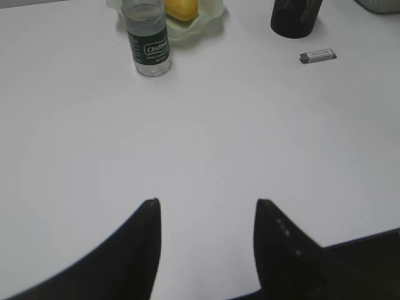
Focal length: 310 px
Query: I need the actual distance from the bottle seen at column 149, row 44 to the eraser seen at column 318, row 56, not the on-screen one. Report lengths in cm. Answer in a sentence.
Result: It comes to 27.3 cm.
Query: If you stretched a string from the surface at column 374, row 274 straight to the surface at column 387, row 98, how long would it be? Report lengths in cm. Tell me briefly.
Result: Estimated: 26.7 cm.
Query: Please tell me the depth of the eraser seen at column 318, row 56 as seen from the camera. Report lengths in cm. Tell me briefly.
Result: 50.8 cm or so.
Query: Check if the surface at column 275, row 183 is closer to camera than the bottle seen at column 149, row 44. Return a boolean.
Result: true
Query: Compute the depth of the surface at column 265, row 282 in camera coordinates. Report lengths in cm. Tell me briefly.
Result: About 10.3 cm.
